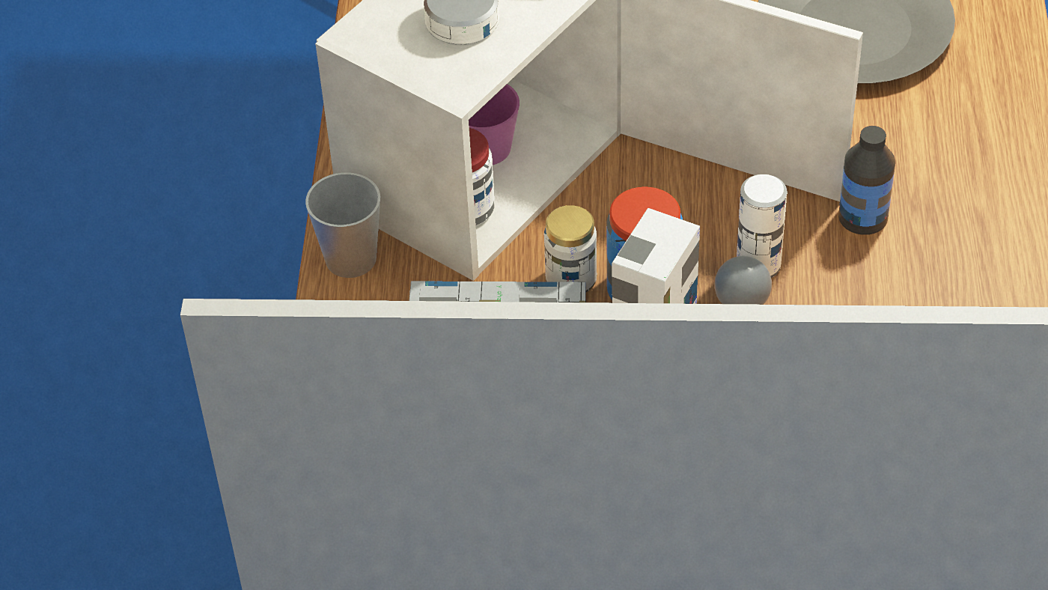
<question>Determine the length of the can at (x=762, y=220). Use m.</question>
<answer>around 0.10 m</answer>
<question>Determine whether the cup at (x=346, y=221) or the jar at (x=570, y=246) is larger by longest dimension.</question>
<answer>the cup</answer>
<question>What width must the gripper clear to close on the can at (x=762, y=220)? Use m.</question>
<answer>around 0.05 m</answer>
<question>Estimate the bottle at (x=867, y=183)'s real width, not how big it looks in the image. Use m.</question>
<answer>around 0.06 m</answer>
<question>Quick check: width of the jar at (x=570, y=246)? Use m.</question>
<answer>around 0.06 m</answer>
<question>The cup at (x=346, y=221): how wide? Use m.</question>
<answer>around 0.08 m</answer>
